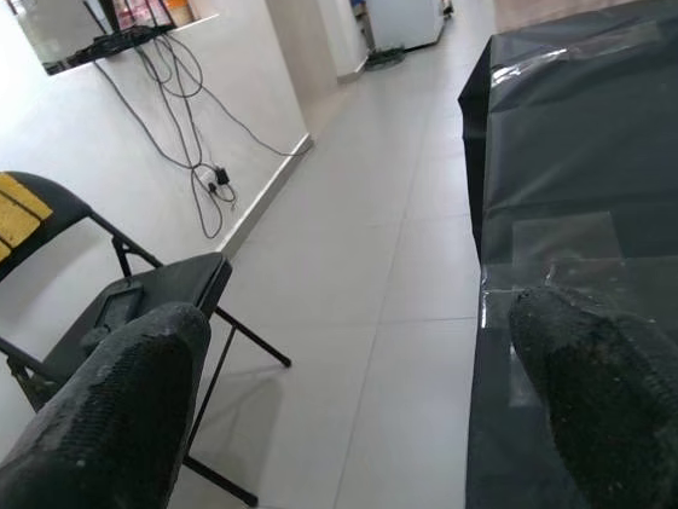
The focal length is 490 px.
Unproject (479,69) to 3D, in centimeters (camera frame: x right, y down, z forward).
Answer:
(22.7, -30.0, 80.6)

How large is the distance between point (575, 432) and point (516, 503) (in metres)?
0.128

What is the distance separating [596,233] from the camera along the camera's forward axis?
1.015ft

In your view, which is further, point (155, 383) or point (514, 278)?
point (514, 278)

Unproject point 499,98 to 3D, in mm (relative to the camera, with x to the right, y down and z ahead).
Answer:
(179, -174, 555)

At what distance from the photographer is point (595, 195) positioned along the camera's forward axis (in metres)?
0.346

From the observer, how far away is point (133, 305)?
1.058m

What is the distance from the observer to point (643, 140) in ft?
1.292

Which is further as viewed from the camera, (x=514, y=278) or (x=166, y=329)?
(x=514, y=278)

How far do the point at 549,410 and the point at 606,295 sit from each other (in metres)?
0.206

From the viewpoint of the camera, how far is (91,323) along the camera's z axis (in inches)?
41.97

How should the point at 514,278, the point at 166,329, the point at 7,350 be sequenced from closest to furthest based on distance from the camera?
the point at 166,329, the point at 514,278, the point at 7,350

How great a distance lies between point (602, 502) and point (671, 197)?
31.3 centimetres

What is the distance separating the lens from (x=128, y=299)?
108.1cm

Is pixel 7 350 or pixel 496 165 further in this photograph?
pixel 7 350

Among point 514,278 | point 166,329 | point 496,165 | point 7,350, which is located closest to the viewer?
point 166,329

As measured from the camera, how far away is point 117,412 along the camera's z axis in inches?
2.62

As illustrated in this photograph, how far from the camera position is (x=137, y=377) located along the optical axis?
7.3 cm

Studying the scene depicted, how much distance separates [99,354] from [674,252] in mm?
300

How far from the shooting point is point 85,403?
65 millimetres

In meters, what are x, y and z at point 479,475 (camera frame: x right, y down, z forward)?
(0.056, 0.088, 0.196)

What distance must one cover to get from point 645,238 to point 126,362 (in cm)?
30.6
